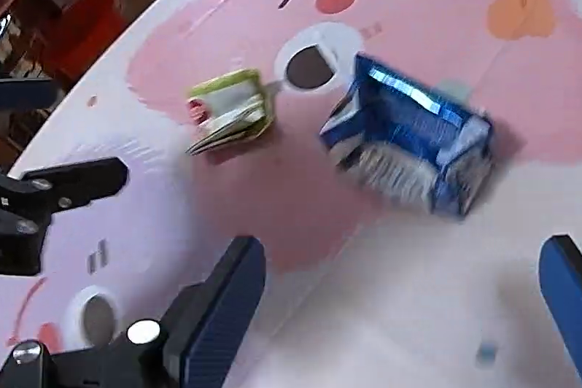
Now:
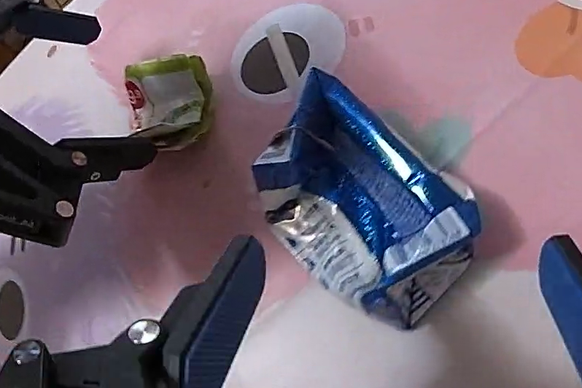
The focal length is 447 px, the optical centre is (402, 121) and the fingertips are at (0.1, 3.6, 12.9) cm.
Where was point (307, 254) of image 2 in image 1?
[377, 182]
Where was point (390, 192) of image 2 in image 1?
[429, 122]
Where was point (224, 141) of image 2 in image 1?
[285, 128]
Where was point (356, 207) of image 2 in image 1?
[407, 138]
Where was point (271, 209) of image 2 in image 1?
[341, 160]
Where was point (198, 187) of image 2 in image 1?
[272, 165]
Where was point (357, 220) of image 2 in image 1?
[409, 147]
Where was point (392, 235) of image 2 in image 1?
[436, 147]
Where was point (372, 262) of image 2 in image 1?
[427, 168]
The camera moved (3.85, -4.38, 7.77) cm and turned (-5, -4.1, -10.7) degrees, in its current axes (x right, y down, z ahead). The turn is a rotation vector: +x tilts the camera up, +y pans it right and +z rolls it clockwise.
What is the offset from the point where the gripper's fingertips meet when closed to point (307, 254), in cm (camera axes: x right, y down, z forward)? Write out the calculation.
Match in image 1: (377, 182)
Lens distortion: small
With the camera's turn undone = (377, 182) rotated by (5, 4.1, 10.7) degrees = (402, 140)
Parallax in y = 140 - 254 = -114 px
Pixels from centre = 140 - 121 = 19 px
Depth = (focal length * move down - pixels from centre * move ahead) / parallax = (447 * (-4.38) - 19 * 7.77) / (-114) = (-1957.86 - 147.63) / (-114) = -2105.49 / (-114) = 18.5 cm
Right of the camera ≈ -4.1 cm
Down from the camera ≈ 5.8 cm
Offset = (right, down, depth) - fingertips = (-4.1, 5.8, 18.5) - (0.1, 3.6, 12.9) = (-4.2, 2.2, 5.6) cm
Between the fingers? no
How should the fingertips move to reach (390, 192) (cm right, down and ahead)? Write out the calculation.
Match in image 1: (429, 122)
Lens distortion: small
With the camera's turn undone = (429, 122) rotated by (5, 4.1, 10.7) degrees = (464, 91)
Parallax in y = 91 - 192 = -101 px
Pixels from centre = 91 - 121 = -30 px
Depth = (focal length * move down - pixels from centre * move ahead) / parallax = (447 * (-4.38) - (-30) * 7.77) / (-101) = (-1957.86 - (-233.1)) / (-101) = -1724.76 / (-101) = 17.1 cm
Right of the camera = (x - centre x) * depth / focal length = (390 - 402) * 17.1 / 447 = -0.5 cm
Down from the camera = (y - centre y) * depth / focal length = (192 - 121) * 17.1 / 447 = 2.7 cm
Offset = (right, down, depth) - fingertips = (-0.5, 2.7, 17.1) - (0.1, 3.6, 12.9) = (-0.6, -0.9, 4.2) cm
Between the fingers? no
